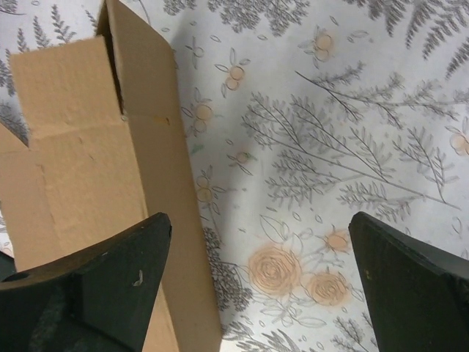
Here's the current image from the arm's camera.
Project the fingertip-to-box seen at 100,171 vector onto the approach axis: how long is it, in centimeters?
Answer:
1.6
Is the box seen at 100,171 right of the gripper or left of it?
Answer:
left
